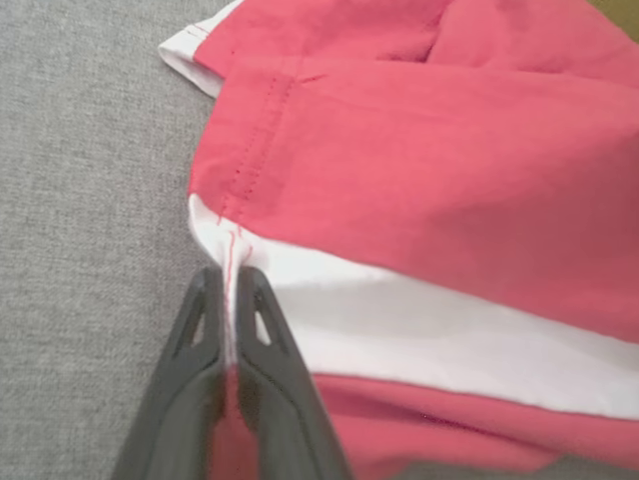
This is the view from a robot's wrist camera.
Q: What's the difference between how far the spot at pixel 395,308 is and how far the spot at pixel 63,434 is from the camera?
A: 4.0 cm
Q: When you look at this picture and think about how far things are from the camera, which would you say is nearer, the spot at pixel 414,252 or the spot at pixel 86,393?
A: The spot at pixel 86,393
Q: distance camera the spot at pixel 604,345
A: 17.1 cm
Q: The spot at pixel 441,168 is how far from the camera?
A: 14.4 cm
